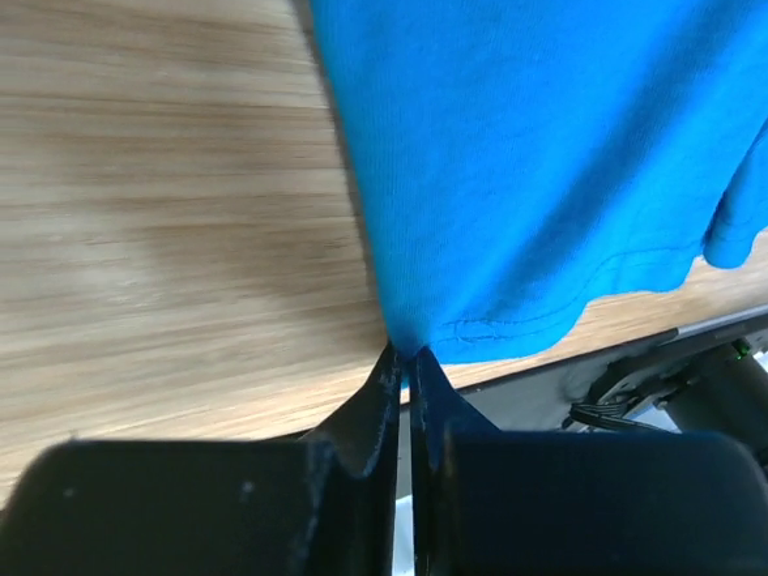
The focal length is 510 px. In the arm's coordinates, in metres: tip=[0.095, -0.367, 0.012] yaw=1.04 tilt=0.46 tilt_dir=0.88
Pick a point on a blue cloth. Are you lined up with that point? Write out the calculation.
Blue cloth: pixel (562, 140)
Going straight down, the gripper lands at: (403, 352)
Gap right in the picture ≈ 0.035 m
Gap up in the picture ≈ 0.066 m
Picture right, in the arm's axes = (cos(yaw), sin(yaw)) = (cos(1.04), sin(1.04)) = (0.506, 0.862)
Picture up, in the arm's axes = (-sin(yaw), cos(yaw)) = (-0.862, 0.506)
Move = gap right * picture right + gap up * picture up = 0.035 * (0.506, 0.862) + 0.066 * (-0.862, 0.506) = (-0.039, 0.064) m
Target = tip + move = (0.095, -0.367) + (-0.039, 0.064) = (0.056, -0.303) m
Length of the move = sqrt((-0.039)^2 + 0.064^2) = 0.075 m
Lined up (within 0.02 m)? 0.075 >= 0.02, so no
